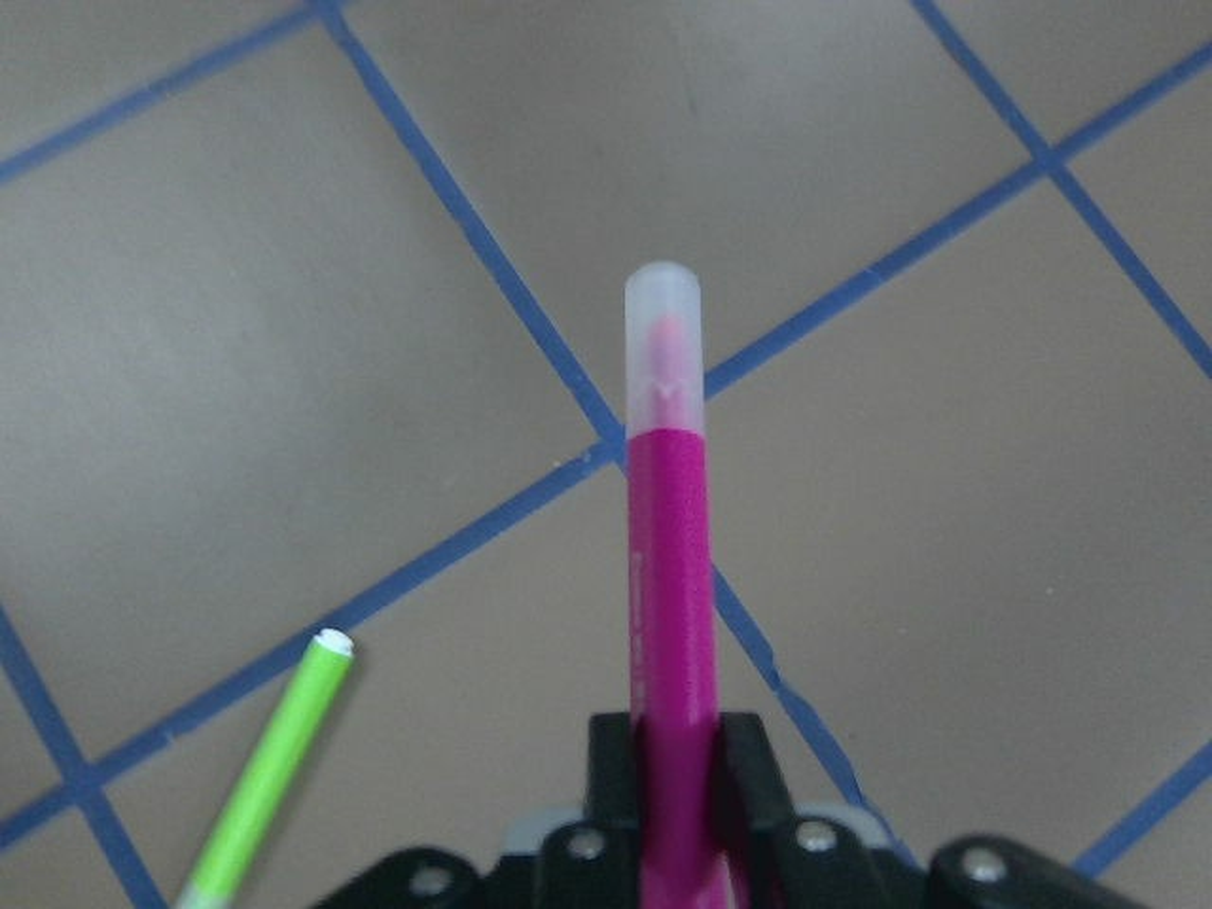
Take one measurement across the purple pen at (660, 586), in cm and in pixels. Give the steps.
True span ≈ 1.5 cm
Endpoints: (629, 588), (711, 585)
Span in pixels = √((711 − 629)² + (588 − 585)²) = 82 px
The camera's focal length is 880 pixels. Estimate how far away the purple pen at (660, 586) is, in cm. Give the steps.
Distance from the camera = focal length × true span ÷ span in pixels = 880 × 1.5 ÷ 82 = 16.1 cm
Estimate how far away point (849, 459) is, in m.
0.37
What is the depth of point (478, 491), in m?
0.36
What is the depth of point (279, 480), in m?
0.35
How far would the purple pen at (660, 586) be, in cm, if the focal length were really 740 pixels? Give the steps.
Distance from the camera = focal length × true span ÷ span in pixels = 740 × 1.5 ÷ 82 = 13.5 cm
